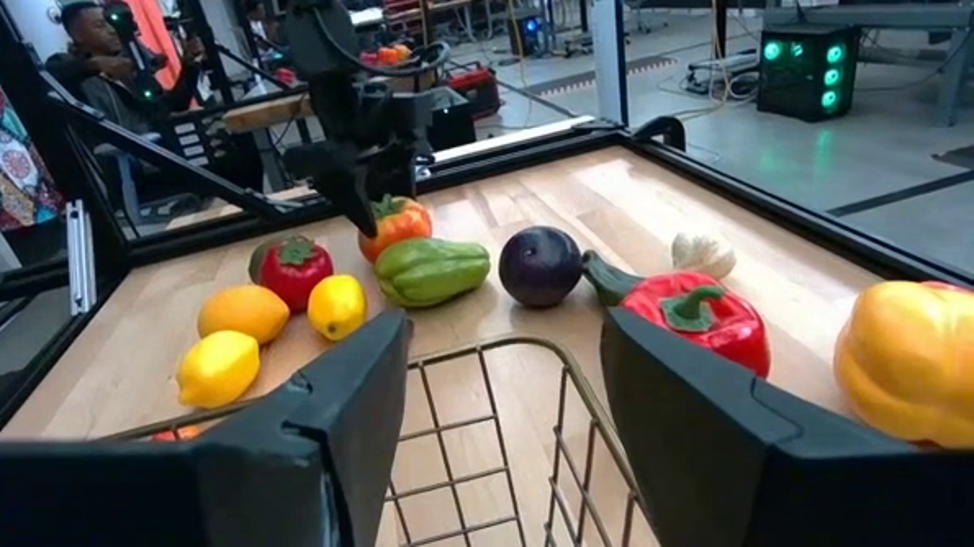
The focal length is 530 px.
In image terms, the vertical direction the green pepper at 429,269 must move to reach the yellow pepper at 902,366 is down.
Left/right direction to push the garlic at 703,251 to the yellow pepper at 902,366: right.
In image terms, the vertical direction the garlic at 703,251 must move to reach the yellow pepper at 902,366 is down.
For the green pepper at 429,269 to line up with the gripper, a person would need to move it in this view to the right.
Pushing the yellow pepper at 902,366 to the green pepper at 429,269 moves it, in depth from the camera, farther
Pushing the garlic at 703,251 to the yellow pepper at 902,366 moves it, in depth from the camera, closer
